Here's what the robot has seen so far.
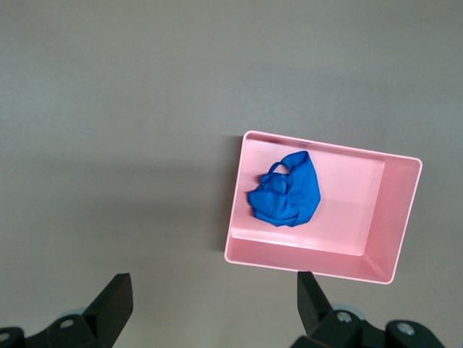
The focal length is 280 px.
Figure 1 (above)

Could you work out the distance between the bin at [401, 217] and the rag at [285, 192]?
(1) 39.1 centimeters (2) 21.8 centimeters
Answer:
(2)
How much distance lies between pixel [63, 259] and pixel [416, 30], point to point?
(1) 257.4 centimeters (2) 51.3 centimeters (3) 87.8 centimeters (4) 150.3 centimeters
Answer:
(3)
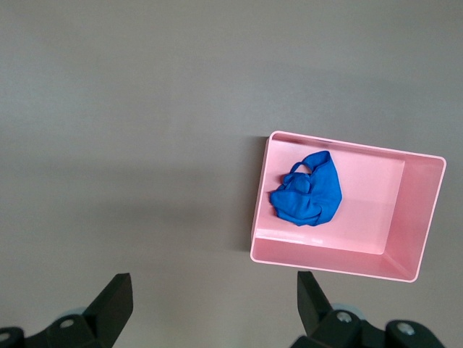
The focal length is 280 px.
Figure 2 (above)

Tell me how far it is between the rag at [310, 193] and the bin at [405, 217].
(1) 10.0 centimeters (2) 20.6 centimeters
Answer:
(2)
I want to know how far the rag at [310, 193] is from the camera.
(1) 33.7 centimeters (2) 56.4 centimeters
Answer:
(2)
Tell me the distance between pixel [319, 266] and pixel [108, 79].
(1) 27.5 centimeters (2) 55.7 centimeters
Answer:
(2)
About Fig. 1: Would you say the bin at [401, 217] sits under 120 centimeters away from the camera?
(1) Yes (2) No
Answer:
(1)
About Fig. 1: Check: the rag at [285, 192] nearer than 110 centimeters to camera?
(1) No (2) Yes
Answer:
(2)
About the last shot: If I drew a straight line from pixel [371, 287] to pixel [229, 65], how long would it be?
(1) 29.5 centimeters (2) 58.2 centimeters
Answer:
(2)
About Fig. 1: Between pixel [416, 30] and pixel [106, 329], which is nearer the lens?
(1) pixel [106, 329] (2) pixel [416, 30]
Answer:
(1)
